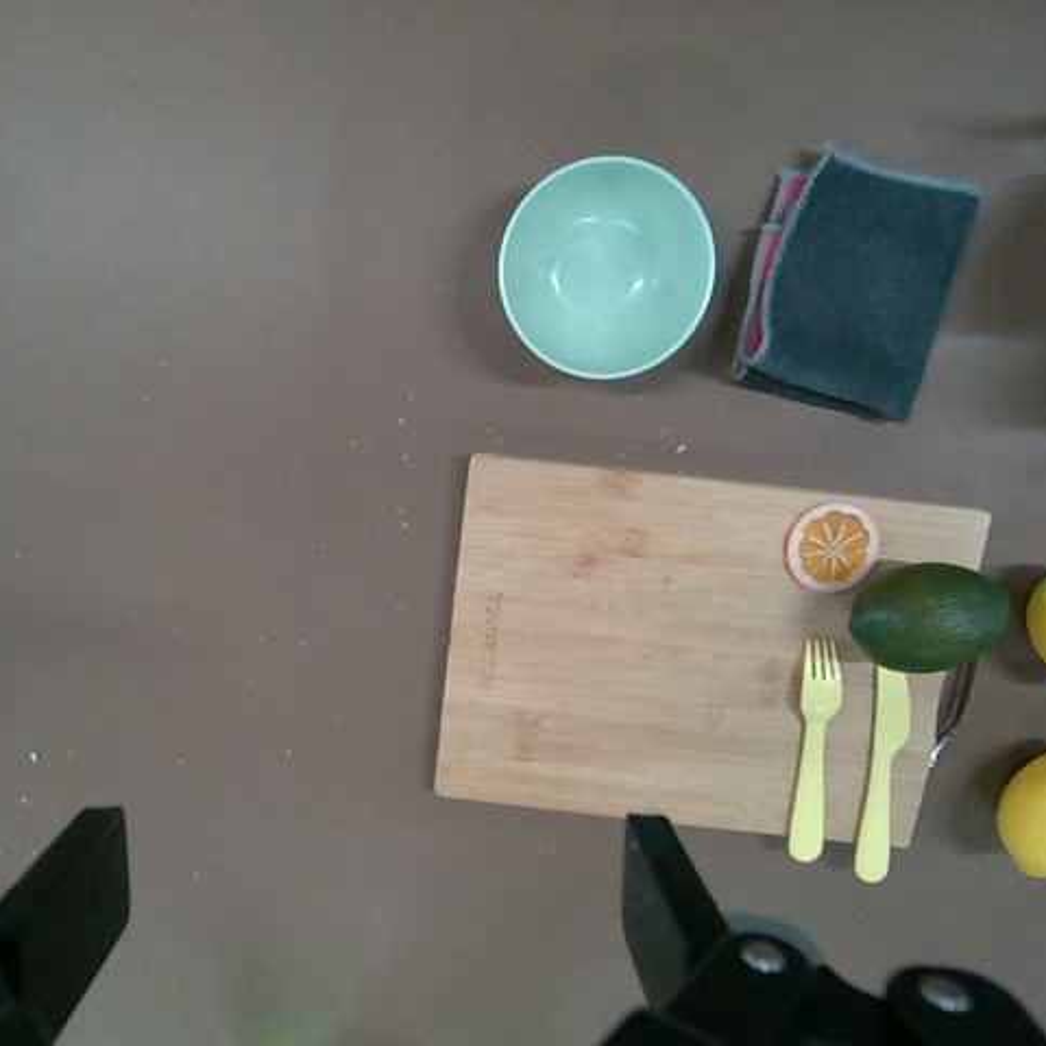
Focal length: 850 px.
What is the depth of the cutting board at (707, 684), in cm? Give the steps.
Real size ≈ 23.7 cm
Edge pixels: (692, 825), (730, 483)
Apparent size = √((730 − 692)² + (825 − 483)²) = 344 px
Depth = focal length × real size ÷ apparent size = 850 × 23.7 ÷ 344 = 58.6 cm
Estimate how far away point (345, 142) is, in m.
0.511
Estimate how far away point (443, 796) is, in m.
0.594
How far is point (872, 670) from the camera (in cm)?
54.6
